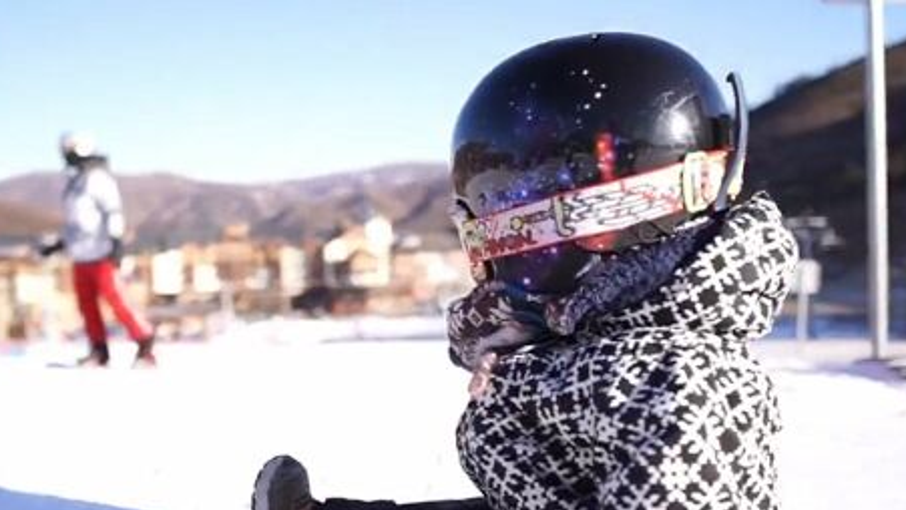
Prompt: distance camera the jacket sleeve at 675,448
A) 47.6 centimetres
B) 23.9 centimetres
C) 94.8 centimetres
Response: C

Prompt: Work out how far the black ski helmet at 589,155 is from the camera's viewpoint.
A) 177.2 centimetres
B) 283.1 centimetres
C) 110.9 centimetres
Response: C

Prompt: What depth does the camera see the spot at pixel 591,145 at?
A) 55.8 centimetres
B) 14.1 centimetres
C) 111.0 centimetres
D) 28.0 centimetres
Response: C

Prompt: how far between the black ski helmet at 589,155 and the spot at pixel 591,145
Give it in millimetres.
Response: 9 millimetres

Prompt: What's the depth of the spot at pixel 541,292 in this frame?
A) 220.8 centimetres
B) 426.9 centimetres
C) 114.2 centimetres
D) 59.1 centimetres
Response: C

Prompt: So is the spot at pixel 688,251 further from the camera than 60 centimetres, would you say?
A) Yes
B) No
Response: A

